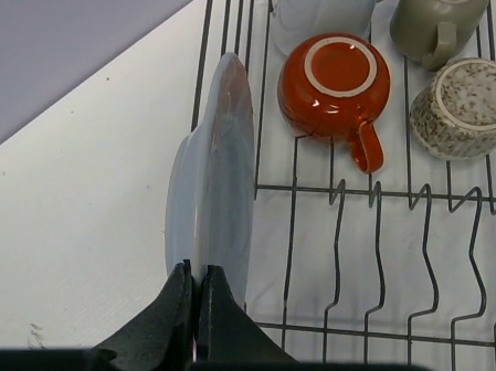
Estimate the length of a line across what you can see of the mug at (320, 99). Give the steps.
True size ~ 7.6 cm
Edge pixels: (279, 96), (384, 106)
Size in pixels = sqrt((384 - 279)**2 + (106 - 96)**2) = 105 px
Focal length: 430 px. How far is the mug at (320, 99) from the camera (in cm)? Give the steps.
Depth = focal length * true size / size in pixels = 430 * 7.6 / 105 = 31.1 cm
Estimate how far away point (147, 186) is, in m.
0.384
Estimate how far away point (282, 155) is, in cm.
37.6
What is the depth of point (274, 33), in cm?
37.8
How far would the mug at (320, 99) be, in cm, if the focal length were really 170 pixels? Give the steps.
Depth = focal length * true size / size in pixels = 170 * 7.6 / 105 = 12.3 cm
